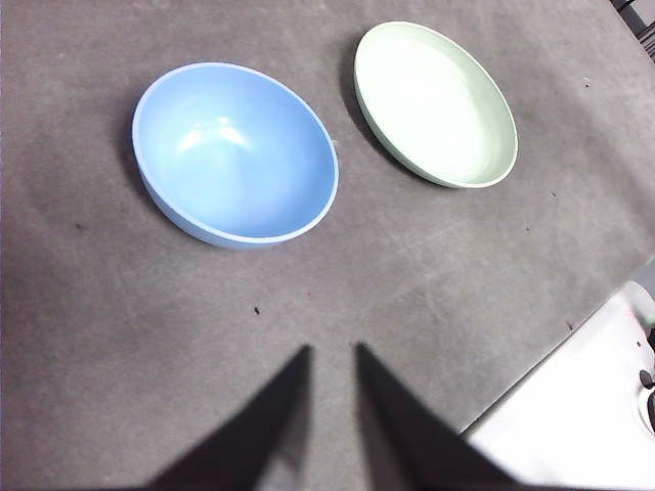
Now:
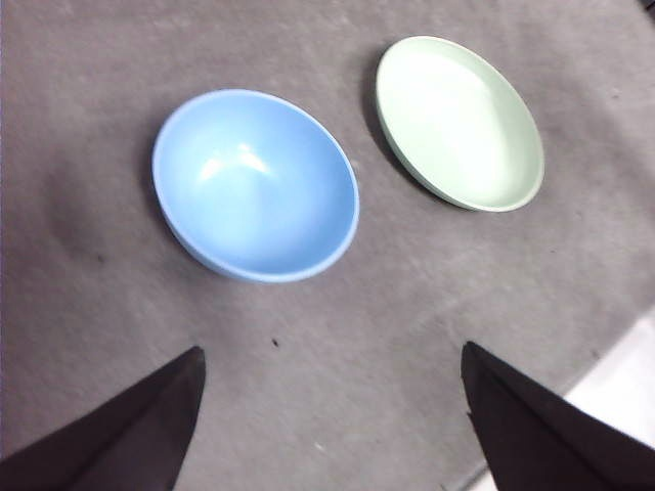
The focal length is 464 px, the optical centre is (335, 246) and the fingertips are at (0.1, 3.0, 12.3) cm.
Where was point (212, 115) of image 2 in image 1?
[192, 86]
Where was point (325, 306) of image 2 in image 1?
[307, 277]
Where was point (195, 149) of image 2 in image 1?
[176, 120]
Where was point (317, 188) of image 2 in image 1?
[297, 161]
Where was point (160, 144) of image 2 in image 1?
[139, 110]
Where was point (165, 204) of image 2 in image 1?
[146, 170]
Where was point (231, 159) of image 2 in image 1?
[211, 131]
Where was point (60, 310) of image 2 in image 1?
[39, 276]
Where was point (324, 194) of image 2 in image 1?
[304, 167]
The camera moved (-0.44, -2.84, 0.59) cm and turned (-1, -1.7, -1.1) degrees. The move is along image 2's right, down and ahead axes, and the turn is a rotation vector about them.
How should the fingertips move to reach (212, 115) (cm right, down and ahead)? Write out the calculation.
Same point in image 1: (192, 86)
Lens distortion: small
With the camera's turn undone = (192, 86) rotated by (1, 1.7, 1.1) degrees = (209, 76)
Disparity in y = 76 - 115 = -39 px
Pixels from centre = 76 - 246 = -170 px
Depth = (focal length * move down - pixels from centre * move ahead) / disparity = (464 * (-2.84) - (-170) * 0.59) / (-39) = (-1317.76 - (-100.3)) / (-39) = -1217.46 / (-39) = 31.2 cm
Right of the camera = (x - centre x) * depth / focal length = (212 - 335) * 31.2 / 464 = -8.3 cm
Down from the camera = (y - centre y) * depth / focal length = (115 - 246) * 31.2 / 464 = -8.8 cm
Offset = (right, down, depth) - fingertips = (-8.3, -8.8, 31.2) - (0.1, 3.0, 12.3) = (-8.4, -11.8, 18.9) cm
Between the fingers? no
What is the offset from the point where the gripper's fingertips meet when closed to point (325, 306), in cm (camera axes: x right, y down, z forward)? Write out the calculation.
Same point in image 1: (307, 277)
Lens distortion: small
With the camera's turn undone = (307, 277) rotated by (1, 1.7, 1.1) degrees = (320, 268)
Disparity in y = 268 - 306 = -38 px
Pixels from centre = 268 - 246 = 22 px
Depth = (focal length * move down - pixels from centre * move ahead) / disparity = (464 * (-2.84) - 22 * 0.59) / (-38) = (-1317.76 - 12.98) / (-38) = -1330.74 / (-38) = 35.0 cm
Right of the camera = (x - centre x) * depth / focal length = (325 - 335) * 35.0 / 464 = -0.8 cm
Down from the camera = (y - centre y) * depth / focal length = (306 - 246) * 35.0 / 464 = 4.5 cm
Offset = (right, down, depth) - fingertips = (-0.8, 4.5, 35.0) - (0.1, 3.0, 12.3) = (-0.9, 1.5, 22.7) cm
Between the fingers? no
